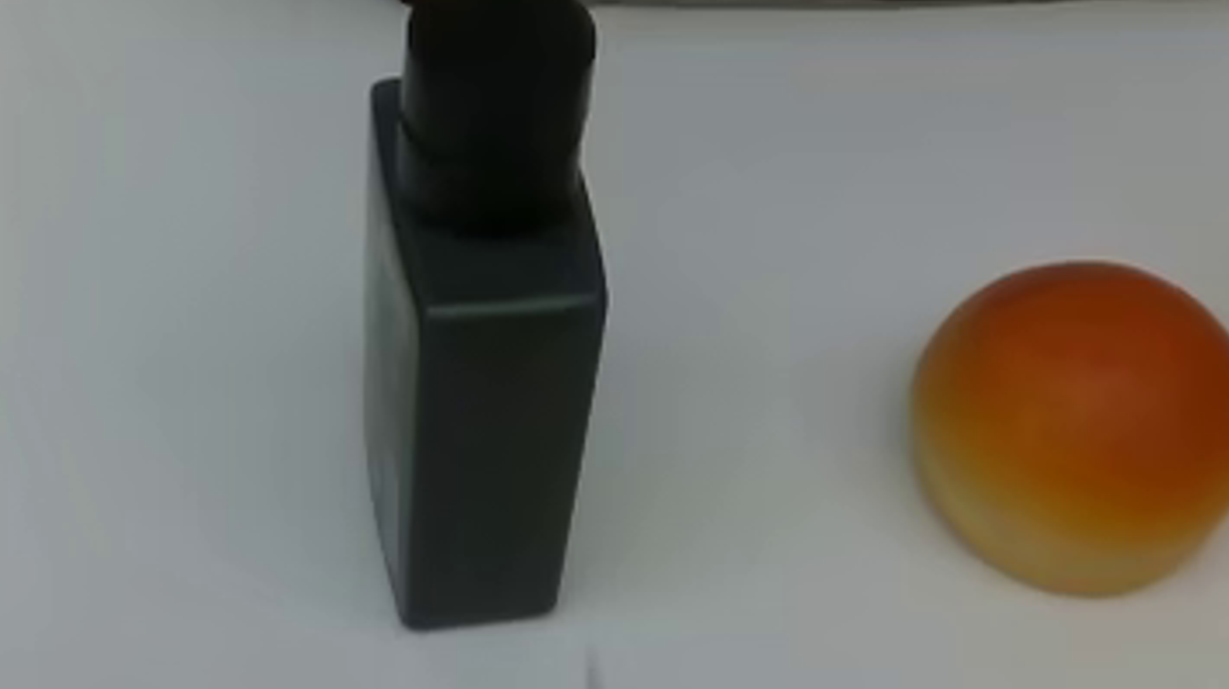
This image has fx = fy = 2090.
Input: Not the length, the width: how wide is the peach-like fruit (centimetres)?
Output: about 6.5 centimetres
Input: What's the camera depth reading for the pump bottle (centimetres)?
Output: about 34.2 centimetres
